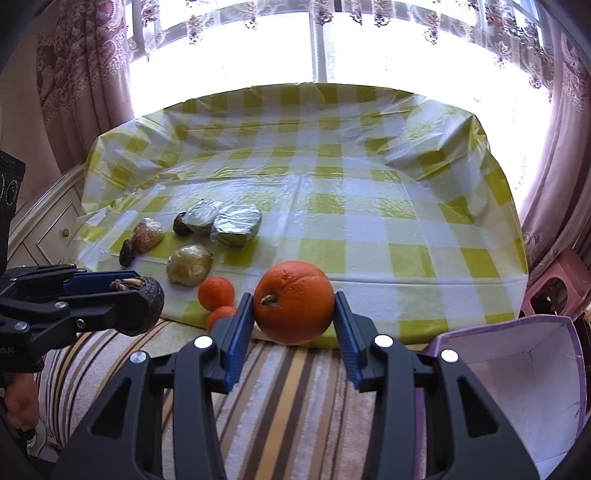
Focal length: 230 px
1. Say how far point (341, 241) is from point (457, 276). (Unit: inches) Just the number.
6.3
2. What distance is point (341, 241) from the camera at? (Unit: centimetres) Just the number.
28.4
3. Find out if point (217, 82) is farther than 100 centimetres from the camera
no
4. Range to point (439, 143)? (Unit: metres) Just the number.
0.337
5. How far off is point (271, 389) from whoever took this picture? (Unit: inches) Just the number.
6.1
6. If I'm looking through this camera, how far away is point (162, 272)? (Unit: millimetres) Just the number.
267
